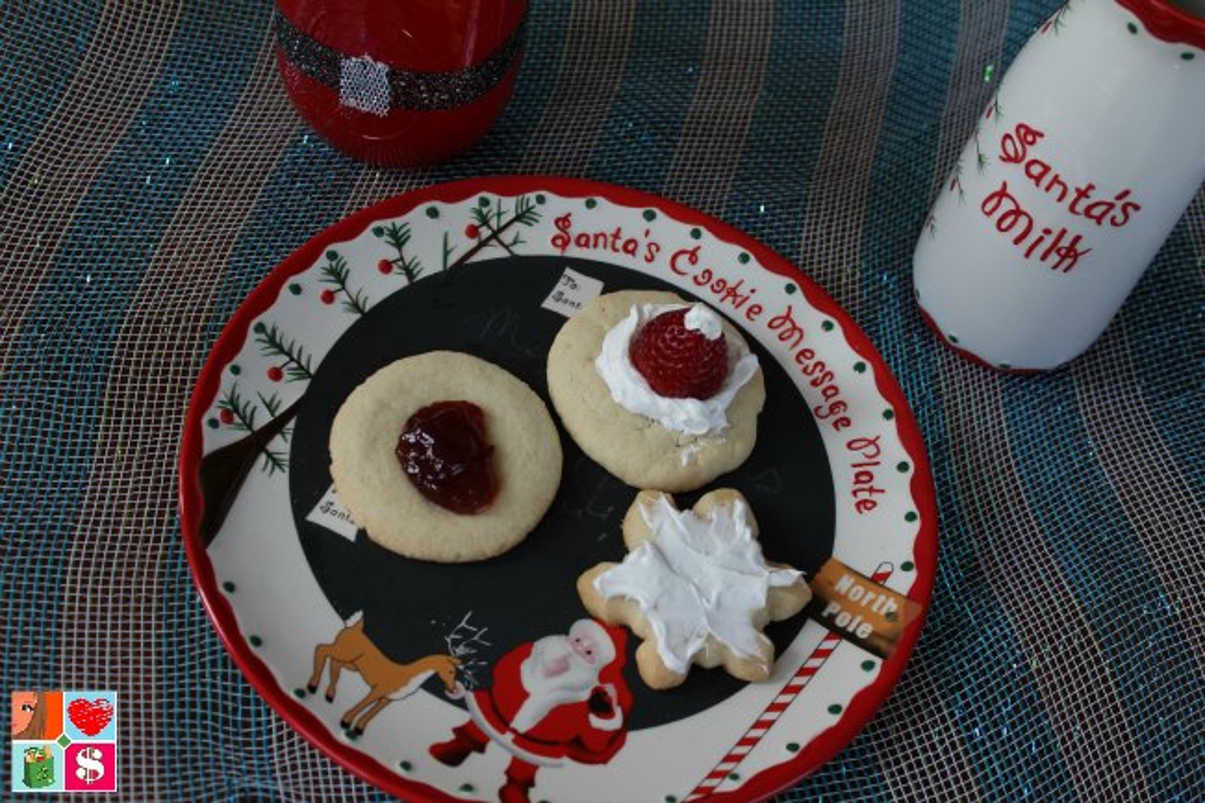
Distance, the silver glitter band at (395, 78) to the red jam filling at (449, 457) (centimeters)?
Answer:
13.7
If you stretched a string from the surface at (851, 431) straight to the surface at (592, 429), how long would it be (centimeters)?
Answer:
9.3
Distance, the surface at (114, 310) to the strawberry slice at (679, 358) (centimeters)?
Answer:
20.1
